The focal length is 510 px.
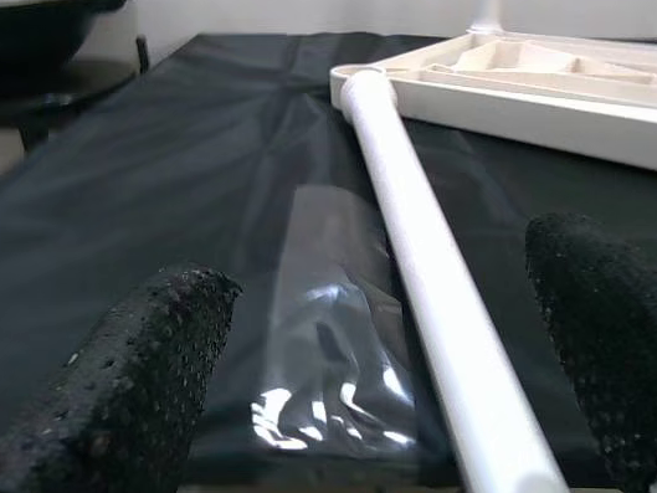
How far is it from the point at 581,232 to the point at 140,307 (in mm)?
73

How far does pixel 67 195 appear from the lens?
321 millimetres

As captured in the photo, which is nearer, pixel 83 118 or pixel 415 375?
pixel 415 375

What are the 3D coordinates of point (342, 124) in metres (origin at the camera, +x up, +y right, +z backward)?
(0.104, 0.012, -0.425)

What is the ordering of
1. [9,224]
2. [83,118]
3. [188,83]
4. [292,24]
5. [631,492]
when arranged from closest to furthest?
[631,492]
[9,224]
[83,118]
[188,83]
[292,24]

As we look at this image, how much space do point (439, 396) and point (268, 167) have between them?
218 mm

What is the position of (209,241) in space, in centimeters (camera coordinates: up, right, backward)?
(0.3, -6.3, -27.2)

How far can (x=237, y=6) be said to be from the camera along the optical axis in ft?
2.85

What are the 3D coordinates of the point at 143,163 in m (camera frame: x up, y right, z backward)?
(0.060, -0.132, -0.365)

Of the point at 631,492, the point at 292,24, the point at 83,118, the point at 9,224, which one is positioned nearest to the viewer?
the point at 631,492

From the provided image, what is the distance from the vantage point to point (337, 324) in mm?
222

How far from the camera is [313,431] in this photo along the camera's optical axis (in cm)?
18.7

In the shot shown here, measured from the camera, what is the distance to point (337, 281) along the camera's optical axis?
0.24 meters

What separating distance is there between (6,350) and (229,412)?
0.310 feet

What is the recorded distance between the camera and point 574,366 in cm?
8.2

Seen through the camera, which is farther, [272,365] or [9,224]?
[9,224]

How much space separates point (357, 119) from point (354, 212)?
0.11m

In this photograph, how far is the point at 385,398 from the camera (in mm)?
197

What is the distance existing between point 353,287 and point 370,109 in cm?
17.8

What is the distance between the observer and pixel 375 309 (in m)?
0.23

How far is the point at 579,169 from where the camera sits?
1.235ft

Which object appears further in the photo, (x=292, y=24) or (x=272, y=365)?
(x=292, y=24)

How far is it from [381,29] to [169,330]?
87.8 cm
